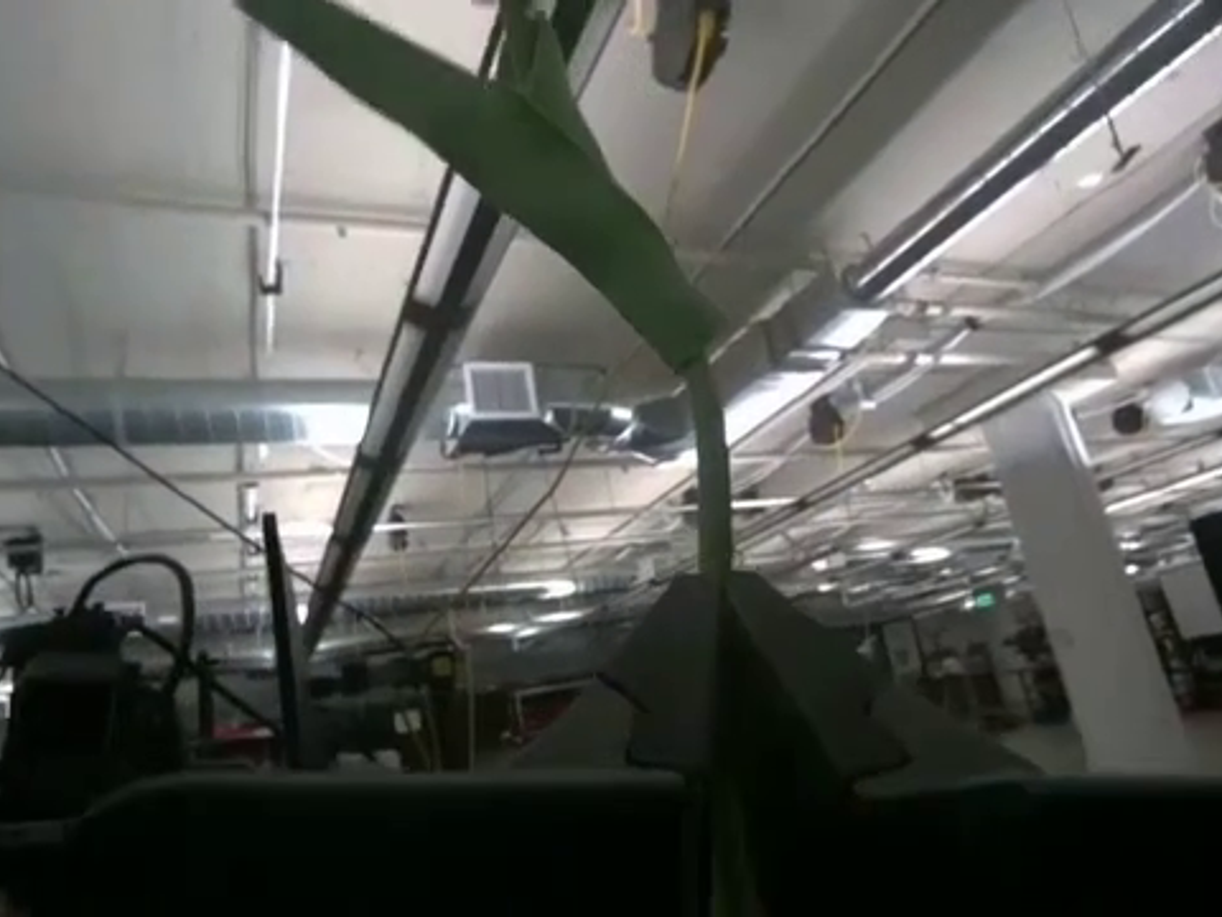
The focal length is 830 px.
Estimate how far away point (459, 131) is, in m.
0.12
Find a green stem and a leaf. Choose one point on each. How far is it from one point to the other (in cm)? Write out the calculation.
Green stem: at (716, 556), depth ≈ 11.3 cm
Leaf: at (507, 131), depth ≈ 11.5 cm
Difference in the image plane ≈ 6.6 cm
Depth difference = 11.5 − 11.3 = 0.2 cm
Total distance = √(difference in the image plane² + depth difference²) = √(6.6² + 0.2²) = 6.6 cm
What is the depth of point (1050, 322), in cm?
435.8
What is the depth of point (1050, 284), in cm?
397.5
